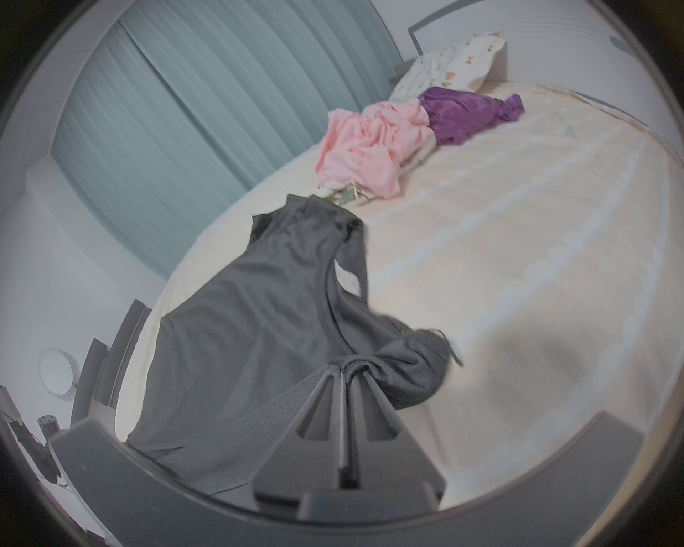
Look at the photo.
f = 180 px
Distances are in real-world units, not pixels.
straight-line distance the point at 204,350 to the point at 289,316	17.3 centimetres
the point at 289,316 depth from viewpoint	18.1 centimetres
the point at 436,200 distance from viewpoint	18.6 centimetres
